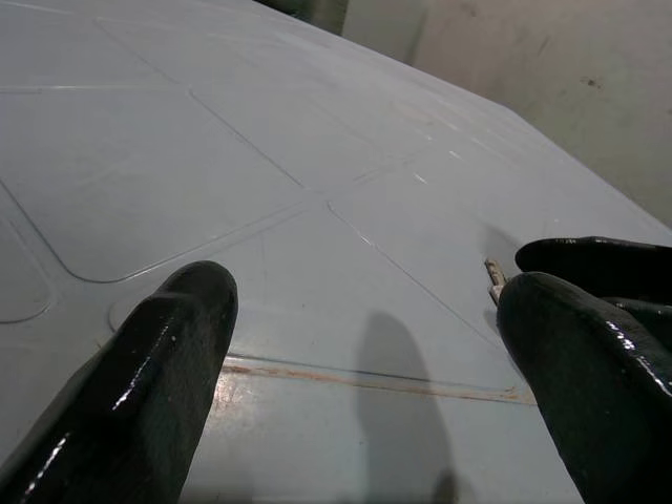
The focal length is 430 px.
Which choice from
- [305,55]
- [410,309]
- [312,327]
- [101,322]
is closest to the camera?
[101,322]

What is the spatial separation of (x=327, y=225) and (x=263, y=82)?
7.13 inches

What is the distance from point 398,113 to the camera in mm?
406

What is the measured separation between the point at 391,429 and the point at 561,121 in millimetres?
1047

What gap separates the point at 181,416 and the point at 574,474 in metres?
0.07

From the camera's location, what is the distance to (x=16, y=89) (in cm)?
16.4

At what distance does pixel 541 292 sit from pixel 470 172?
0.27 meters

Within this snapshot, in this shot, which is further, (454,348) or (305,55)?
(305,55)

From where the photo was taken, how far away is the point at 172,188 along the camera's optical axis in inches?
6.07

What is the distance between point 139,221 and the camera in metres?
0.13

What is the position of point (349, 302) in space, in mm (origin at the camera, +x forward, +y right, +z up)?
(142, 3, -16)

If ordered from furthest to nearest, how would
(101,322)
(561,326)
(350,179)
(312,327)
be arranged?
(350,179), (312,327), (101,322), (561,326)

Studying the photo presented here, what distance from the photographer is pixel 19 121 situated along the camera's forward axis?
149 mm

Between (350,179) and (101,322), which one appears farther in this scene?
(350,179)

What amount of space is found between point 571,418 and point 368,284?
8.8 cm

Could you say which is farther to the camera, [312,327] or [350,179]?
[350,179]

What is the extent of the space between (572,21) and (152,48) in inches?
41.58

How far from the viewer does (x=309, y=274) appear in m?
0.15

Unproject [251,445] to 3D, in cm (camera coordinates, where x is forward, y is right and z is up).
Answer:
(9.1, -1.9, -4.1)

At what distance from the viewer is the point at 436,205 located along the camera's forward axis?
0.816 ft

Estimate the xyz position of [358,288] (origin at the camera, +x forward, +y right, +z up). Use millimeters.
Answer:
(151, 6, -12)

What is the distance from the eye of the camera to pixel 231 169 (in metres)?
0.18

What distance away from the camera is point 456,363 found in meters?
0.14
